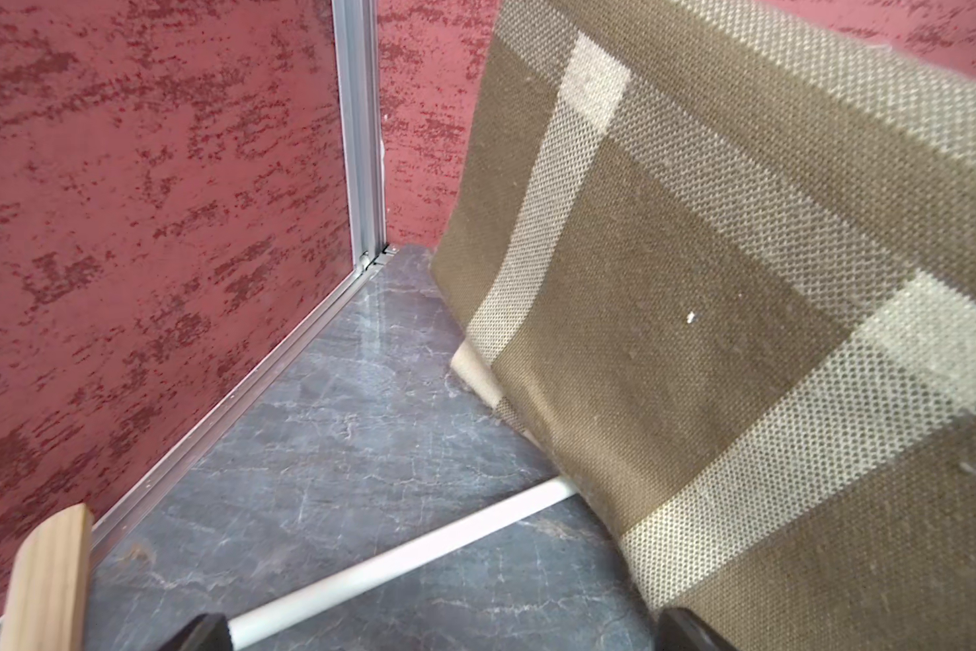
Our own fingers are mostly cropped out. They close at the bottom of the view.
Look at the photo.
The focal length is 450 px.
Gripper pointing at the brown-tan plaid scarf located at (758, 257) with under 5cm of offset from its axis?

No

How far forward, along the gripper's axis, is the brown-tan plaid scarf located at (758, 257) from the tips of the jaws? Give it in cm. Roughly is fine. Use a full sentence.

The approach depth from the fingertips to the brown-tan plaid scarf located at (758, 257) is about 9cm.

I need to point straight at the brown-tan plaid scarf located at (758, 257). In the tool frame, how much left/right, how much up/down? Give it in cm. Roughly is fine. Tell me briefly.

The gripper should go 11cm to the right and 6cm up.

